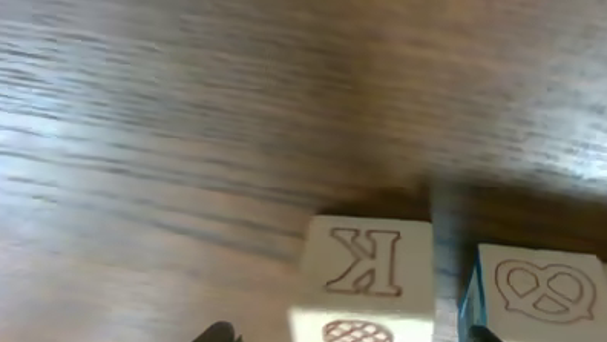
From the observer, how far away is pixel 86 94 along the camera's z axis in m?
0.118

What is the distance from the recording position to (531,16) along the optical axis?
8.8 centimetres

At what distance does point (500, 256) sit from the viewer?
0.118 m

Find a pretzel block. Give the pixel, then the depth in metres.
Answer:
(552, 305), 0.106 metres

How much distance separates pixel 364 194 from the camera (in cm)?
12.1

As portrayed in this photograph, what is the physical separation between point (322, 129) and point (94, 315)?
114mm

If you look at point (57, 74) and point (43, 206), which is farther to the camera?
point (43, 206)

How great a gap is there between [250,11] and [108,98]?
42mm

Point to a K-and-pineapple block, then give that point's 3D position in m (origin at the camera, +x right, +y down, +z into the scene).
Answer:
(364, 299), at (0.013, 0.028, 0.106)

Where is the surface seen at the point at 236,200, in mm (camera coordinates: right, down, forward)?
(-17, 7, 130)

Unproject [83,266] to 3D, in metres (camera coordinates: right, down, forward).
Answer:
(-0.067, 0.029, 0.159)

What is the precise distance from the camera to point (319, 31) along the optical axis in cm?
9.8

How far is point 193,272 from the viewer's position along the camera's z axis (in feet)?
0.497

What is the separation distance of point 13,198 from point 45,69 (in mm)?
48

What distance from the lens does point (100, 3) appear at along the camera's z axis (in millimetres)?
103

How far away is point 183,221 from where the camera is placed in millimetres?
139

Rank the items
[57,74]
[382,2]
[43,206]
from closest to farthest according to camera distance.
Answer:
[382,2]
[57,74]
[43,206]

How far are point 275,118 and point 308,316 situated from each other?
0.143 ft

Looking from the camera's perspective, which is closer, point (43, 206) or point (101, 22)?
point (101, 22)
